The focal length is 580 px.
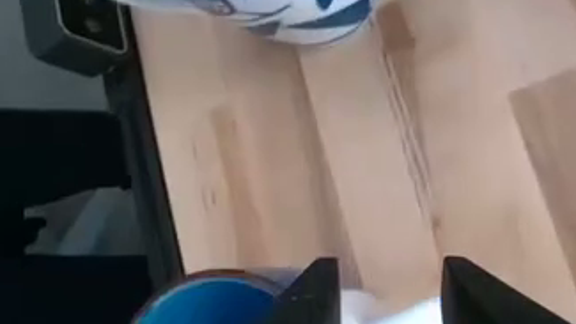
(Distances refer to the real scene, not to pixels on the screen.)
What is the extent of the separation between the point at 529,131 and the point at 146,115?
208 mm

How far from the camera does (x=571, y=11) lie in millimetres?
237

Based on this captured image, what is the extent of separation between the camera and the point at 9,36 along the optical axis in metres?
1.540

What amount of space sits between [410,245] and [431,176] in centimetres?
3.3

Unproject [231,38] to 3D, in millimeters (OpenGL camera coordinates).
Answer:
(-30, 67, -317)

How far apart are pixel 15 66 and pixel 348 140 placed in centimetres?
144.4

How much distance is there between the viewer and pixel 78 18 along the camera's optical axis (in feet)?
1.020

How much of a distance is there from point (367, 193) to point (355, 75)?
5.9 cm

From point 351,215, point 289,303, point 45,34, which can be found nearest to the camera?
point 289,303

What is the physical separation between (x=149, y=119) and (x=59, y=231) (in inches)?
46.74

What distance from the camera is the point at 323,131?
284 millimetres

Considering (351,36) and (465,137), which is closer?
(465,137)

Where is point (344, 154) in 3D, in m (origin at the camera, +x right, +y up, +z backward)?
(0.028, 0.003, -0.276)

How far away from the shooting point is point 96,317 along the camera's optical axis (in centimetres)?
78.6

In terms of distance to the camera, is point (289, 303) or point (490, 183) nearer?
point (289, 303)

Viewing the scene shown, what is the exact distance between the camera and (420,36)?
26.7cm

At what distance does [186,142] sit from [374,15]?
122 millimetres

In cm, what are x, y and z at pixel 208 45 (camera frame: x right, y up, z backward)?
(-4.3, 6.4, -32.4)

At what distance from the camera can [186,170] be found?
31.8 centimetres

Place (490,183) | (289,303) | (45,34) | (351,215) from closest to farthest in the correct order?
1. (289,303)
2. (490,183)
3. (351,215)
4. (45,34)

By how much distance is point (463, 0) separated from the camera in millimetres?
260

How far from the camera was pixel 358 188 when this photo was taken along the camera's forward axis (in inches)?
10.65

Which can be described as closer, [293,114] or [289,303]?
[289,303]
